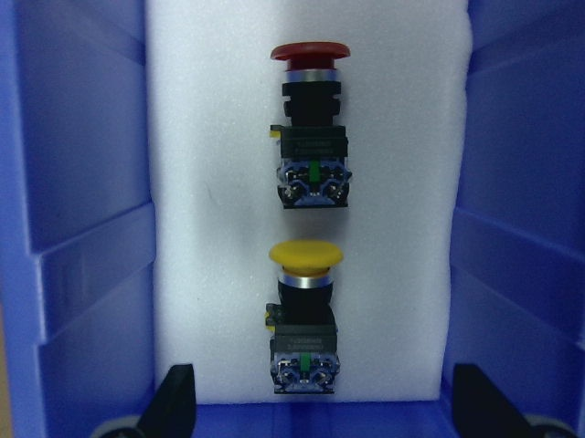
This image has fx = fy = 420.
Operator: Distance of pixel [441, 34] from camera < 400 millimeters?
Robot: yep
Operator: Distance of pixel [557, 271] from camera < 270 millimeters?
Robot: yep
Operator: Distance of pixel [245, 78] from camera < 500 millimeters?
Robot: yep
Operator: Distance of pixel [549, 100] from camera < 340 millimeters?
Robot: yep
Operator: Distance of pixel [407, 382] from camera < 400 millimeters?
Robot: yep
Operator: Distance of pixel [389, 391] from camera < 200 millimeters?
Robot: nope
